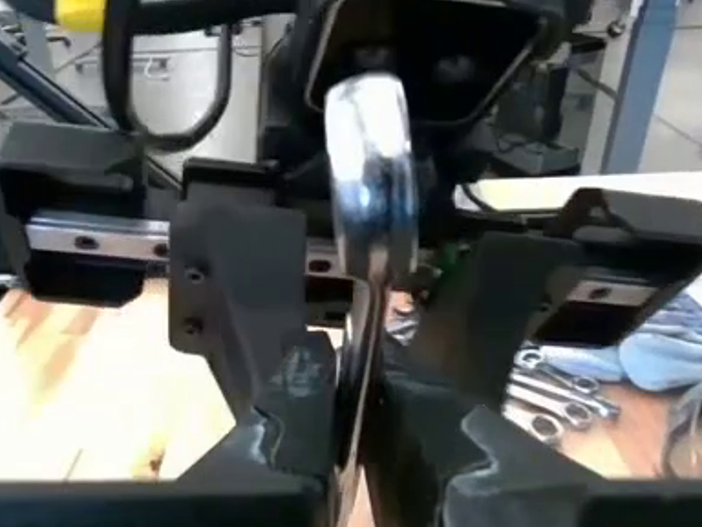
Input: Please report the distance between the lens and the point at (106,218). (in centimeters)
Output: 14.6 cm
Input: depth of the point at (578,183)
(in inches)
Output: 25.9 in
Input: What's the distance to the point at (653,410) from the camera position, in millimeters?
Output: 386 mm
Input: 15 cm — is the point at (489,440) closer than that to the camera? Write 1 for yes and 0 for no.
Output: 1
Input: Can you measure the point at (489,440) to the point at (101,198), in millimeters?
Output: 114 mm
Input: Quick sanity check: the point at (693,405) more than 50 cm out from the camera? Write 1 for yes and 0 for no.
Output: 0
